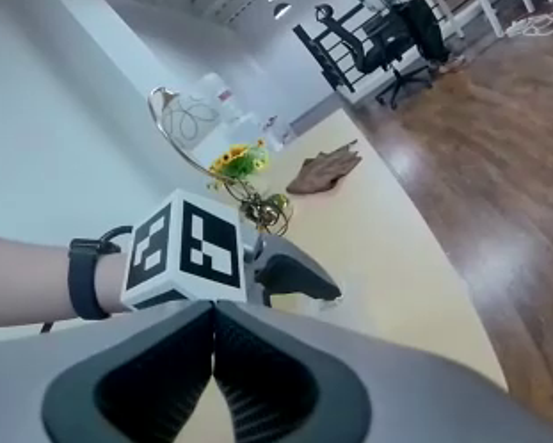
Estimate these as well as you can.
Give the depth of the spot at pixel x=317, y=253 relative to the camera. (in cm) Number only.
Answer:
45.3
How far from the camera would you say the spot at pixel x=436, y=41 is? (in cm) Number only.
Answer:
203.3
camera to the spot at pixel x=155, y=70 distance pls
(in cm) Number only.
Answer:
143.1
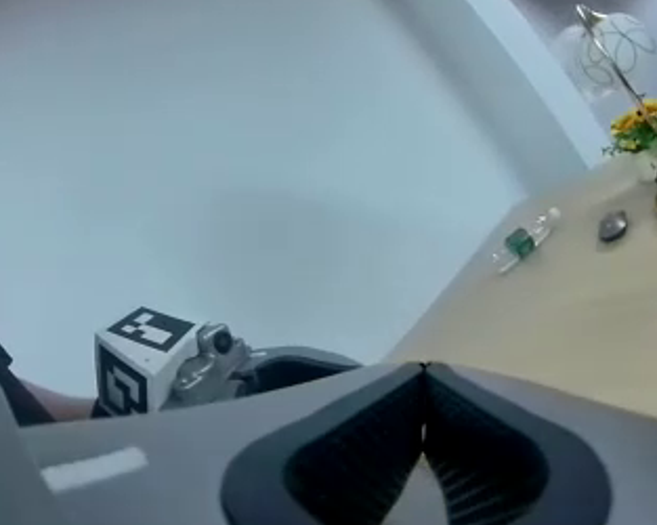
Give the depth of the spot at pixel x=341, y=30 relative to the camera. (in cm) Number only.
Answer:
107.9
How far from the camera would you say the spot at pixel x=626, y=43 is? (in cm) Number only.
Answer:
25.7
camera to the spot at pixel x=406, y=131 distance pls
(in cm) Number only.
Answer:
107.3
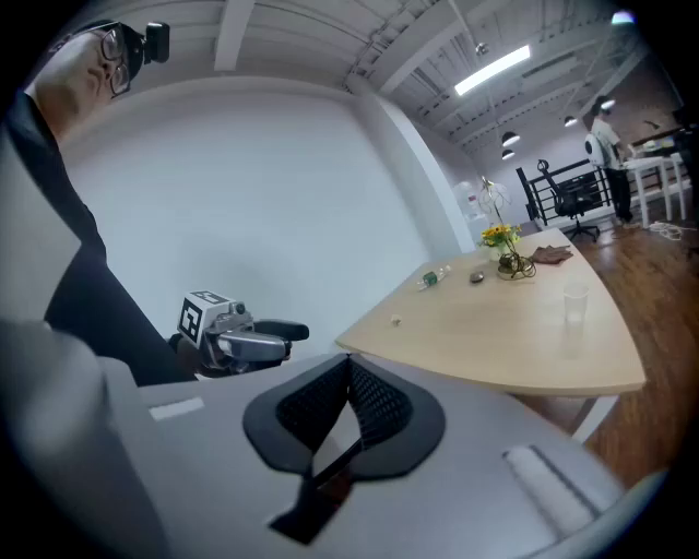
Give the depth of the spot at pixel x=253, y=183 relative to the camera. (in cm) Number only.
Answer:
75.8
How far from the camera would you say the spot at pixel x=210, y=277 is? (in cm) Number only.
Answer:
60.1
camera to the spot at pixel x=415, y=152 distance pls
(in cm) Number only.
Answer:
126.0
